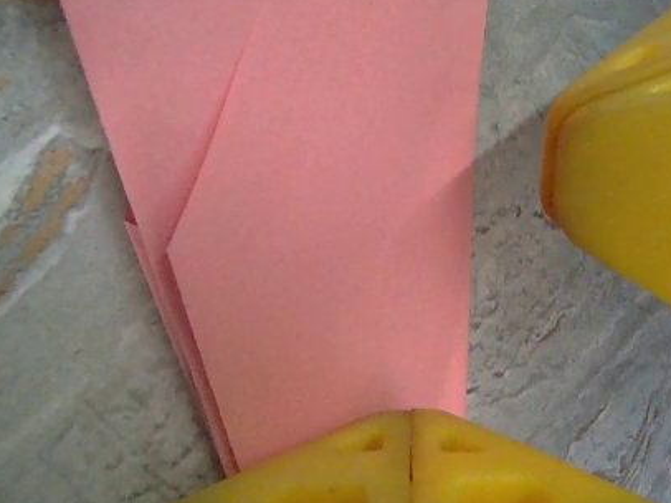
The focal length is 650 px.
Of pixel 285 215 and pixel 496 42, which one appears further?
pixel 496 42

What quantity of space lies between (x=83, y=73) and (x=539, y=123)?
75 mm

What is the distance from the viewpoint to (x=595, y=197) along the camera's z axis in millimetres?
67

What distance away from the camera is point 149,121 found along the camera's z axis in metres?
0.066

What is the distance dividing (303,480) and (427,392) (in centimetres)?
3.1

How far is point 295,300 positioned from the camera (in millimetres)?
81

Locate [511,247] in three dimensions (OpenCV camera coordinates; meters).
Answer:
(0.030, -0.001, 0.109)

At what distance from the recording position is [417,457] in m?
0.076

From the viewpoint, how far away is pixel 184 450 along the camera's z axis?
77mm

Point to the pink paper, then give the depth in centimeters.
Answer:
[341,138], 8.1 centimeters

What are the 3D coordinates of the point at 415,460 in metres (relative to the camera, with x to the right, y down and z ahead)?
(0.009, 0.024, 0.076)

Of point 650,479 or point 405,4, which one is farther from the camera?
point 650,479

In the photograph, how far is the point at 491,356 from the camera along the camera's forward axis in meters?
0.110

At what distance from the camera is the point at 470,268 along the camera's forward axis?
10.1 cm

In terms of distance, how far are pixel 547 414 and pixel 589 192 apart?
6.9 cm

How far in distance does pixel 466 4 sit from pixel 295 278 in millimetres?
48

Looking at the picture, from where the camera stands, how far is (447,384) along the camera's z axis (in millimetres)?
102

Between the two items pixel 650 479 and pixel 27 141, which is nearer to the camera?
pixel 27 141
